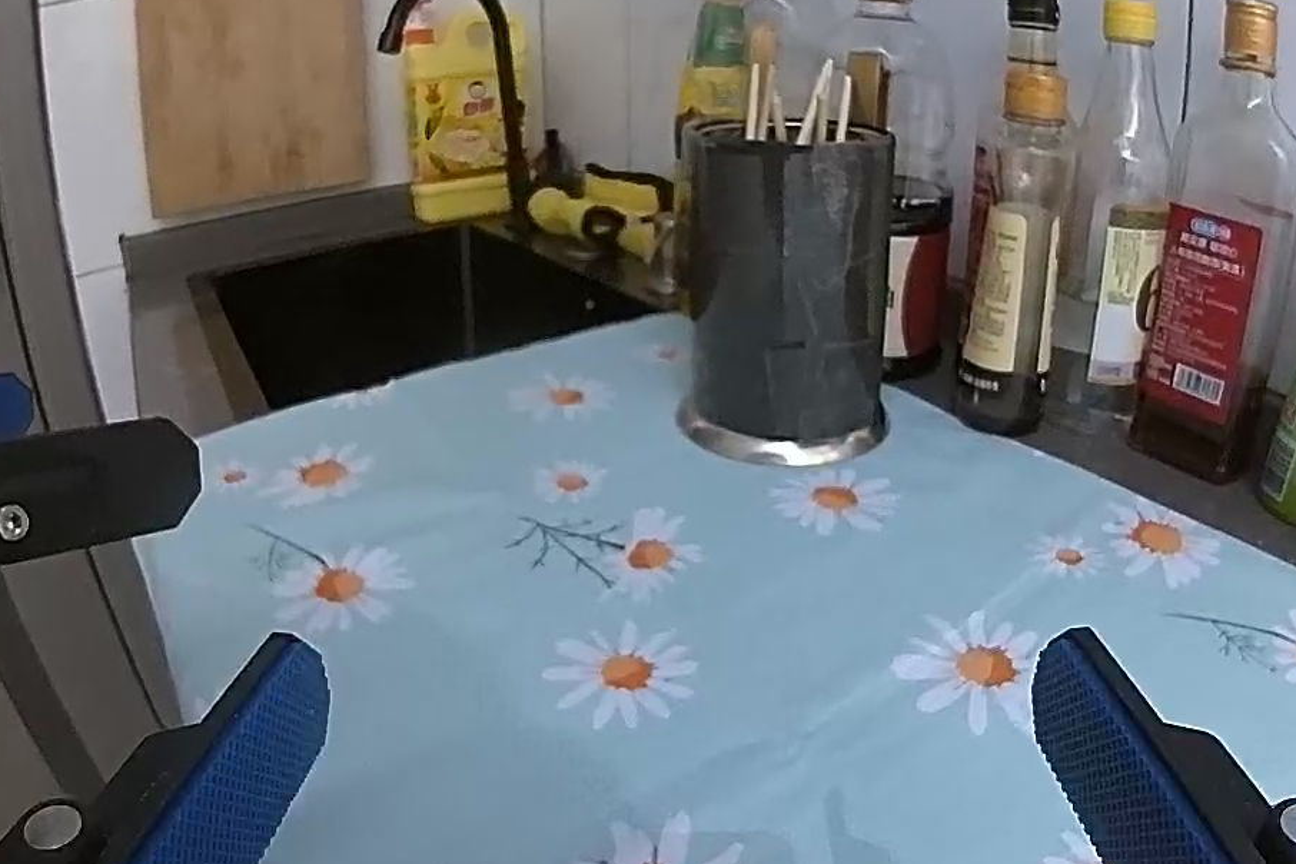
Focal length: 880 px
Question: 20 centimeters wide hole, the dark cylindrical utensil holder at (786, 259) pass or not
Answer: yes

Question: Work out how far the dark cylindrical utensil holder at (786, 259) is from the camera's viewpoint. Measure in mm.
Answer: The depth is 414 millimeters.

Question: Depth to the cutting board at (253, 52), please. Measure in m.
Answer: Its depth is about 0.816 meters.

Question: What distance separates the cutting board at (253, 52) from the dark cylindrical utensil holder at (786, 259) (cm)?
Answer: Looks like 70.8 centimeters.

